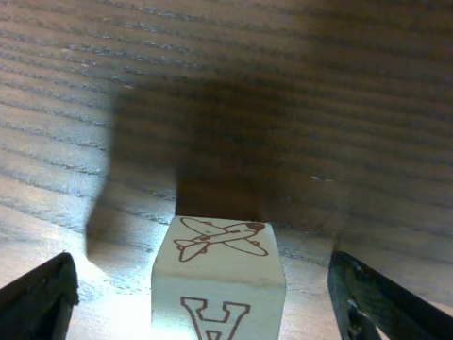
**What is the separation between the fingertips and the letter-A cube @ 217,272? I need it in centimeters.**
3

